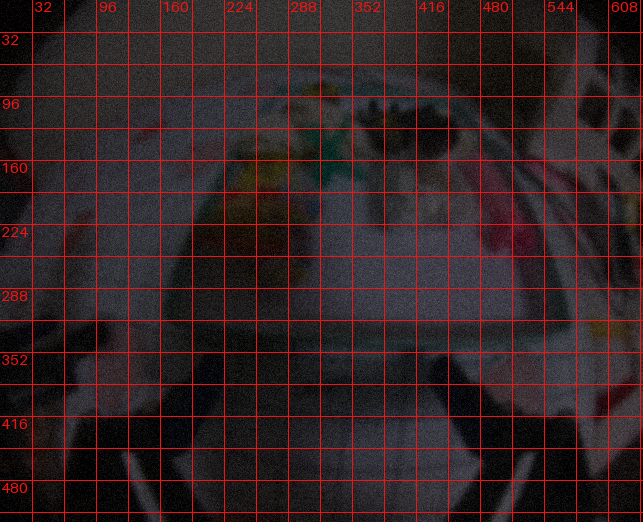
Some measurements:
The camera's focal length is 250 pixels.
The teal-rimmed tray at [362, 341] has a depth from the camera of 9.9 cm.
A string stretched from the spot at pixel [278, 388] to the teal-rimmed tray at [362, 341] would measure 5.2 cm.
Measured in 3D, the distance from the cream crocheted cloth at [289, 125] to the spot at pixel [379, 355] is 15.5 cm.
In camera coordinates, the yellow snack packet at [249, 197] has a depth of 12.6 cm.
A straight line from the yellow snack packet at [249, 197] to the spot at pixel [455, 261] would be 13.2 cm long.
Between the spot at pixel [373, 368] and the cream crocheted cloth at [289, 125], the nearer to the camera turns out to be the spot at pixel [373, 368].
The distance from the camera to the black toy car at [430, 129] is 13.9 cm.
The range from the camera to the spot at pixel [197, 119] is 26.8 cm.
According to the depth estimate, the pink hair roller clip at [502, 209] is 13.9 cm from the camera.
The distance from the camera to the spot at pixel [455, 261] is 14.6 cm.
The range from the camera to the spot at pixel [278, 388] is 11.7 cm.
